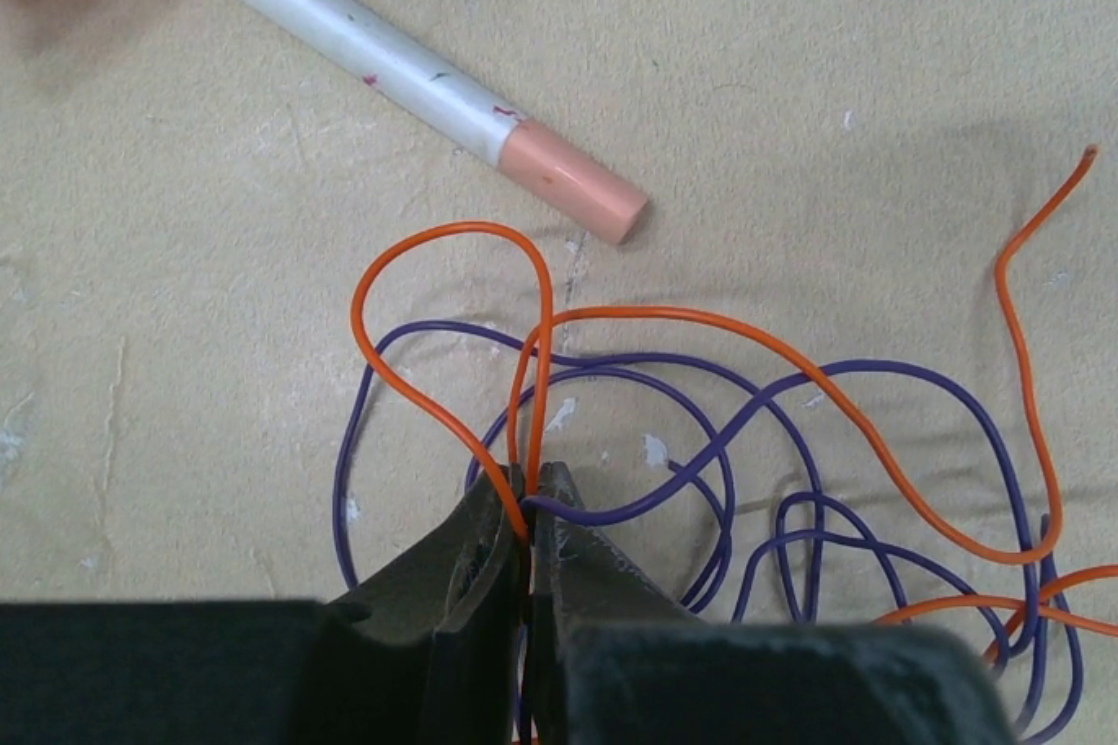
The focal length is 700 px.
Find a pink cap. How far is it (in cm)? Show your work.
Position in the image: (545, 165)
Endpoints: (507, 138), (633, 222)
Size in the image = √((633 - 507)² + (222 - 138)²) = 151 px
Physical size ≈ 3.1 cm
Depth = focal length × physical size / size in the image = 700 × 3.1 / 151 = 14.4 cm
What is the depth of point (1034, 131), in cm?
14.5
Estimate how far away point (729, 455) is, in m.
0.154
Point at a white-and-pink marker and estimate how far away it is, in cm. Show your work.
Position in the image: (352, 44)
Endpoints: (403, 106), (436, 56)
Size in the image = √((436 - 403)² + (106 - 56)²) = 60 px
Physical size ≈ 1.3 cm
Depth = focal length × physical size / size in the image = 700 × 1.3 / 60 = 15.2 cm
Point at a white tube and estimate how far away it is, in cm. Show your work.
Position in the image: (421, 93)
Endpoints: (342, 65), (375, 15)
Size in the image = √((375 - 342)² + (65 - 15)²) = 60 px
Physical size ≈ 1.3 cm
Depth = focal length × physical size / size in the image = 700 × 1.3 / 60 = 15.2 cm
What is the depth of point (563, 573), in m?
0.086
